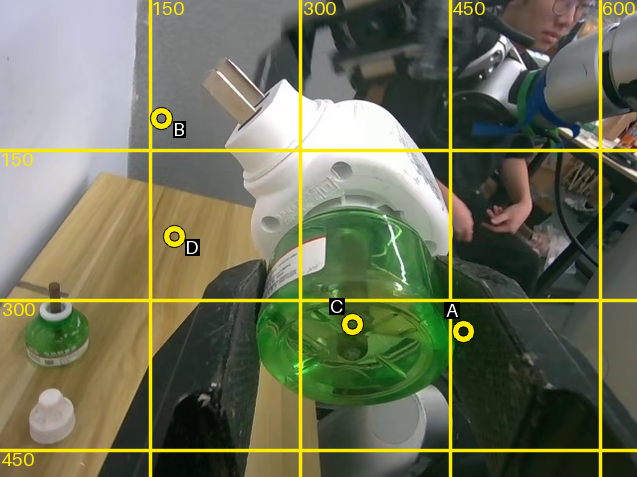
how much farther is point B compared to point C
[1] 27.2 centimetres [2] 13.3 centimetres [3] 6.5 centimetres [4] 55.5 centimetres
[4] 55.5 centimetres
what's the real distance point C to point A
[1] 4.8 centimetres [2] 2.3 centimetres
[2] 2.3 centimetres
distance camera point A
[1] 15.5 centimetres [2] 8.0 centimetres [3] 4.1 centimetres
[2] 8.0 centimetres
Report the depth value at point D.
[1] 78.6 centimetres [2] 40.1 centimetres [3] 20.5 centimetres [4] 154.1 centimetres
[2] 40.1 centimetres
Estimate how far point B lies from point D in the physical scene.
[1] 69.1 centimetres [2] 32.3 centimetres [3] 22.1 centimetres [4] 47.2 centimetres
[2] 32.3 centimetres
